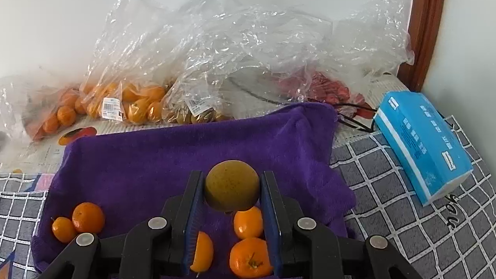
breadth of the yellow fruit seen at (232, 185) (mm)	25
